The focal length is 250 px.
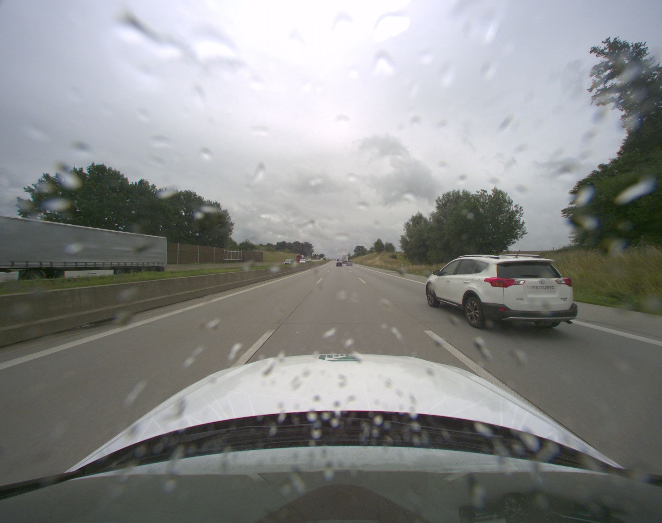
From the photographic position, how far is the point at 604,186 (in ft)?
81.2

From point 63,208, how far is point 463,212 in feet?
172

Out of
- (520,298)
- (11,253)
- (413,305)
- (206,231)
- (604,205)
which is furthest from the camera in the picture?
(206,231)

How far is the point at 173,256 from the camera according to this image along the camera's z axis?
27317mm

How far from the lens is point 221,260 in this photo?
56.1 m

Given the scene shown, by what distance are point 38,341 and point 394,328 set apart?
733cm

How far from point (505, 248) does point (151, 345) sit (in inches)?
1441

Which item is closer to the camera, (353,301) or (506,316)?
(506,316)

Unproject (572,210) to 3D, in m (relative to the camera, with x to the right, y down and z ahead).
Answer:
(30.45, -6.30, 31.85)

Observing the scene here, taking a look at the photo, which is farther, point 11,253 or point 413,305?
point 11,253

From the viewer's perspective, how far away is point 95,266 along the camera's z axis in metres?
18.5

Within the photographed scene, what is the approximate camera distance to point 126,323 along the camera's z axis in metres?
6.30

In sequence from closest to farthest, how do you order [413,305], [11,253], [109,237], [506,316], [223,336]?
[506,316] → [223,336] → [413,305] → [11,253] → [109,237]

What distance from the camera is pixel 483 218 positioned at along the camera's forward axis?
112 feet

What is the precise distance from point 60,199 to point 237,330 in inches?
1745

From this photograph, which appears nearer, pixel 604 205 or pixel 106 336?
pixel 106 336

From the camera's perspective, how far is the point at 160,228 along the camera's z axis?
43.2 metres

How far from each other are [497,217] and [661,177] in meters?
12.8

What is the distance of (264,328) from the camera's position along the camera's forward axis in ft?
18.6

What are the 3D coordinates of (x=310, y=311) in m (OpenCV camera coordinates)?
(-0.78, 1.58, 7.73)

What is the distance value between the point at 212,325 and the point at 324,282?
12.8 metres

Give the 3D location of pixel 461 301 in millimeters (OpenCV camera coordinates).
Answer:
(3200, 1047, 6290)

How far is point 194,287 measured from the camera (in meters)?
11.2
